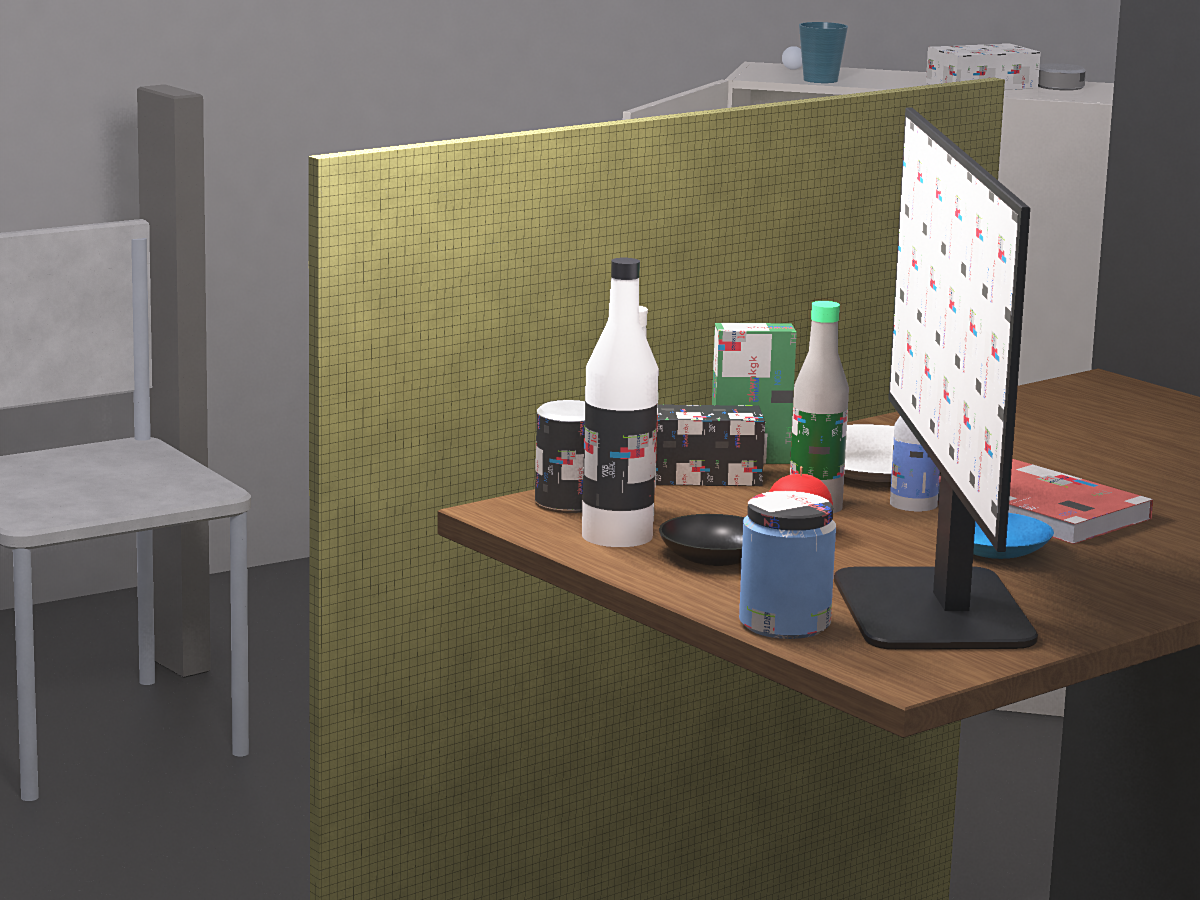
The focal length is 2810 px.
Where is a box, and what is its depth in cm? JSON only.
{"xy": [758, 377], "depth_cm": 324.9}
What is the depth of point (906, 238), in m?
2.911
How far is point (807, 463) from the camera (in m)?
3.087
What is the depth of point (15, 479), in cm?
471.2
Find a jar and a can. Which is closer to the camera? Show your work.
Jar: pixel (787, 565), depth ≈ 269.2 cm
Can: pixel (560, 456), depth ≈ 306.0 cm
Compare the depths: 269.2 < 306.0
Closer: jar
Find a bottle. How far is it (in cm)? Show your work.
Position in the image: (821, 406)
Edge pixels: (816, 477), (826, 301)
Size in the image = √((826 − 816)² + (477 − 301)²) = 176 px
True size ≈ 19.4 cm
Distance = focal length × true size / size in the image = 2810 × 19.4 / 176 = 309.7 cm
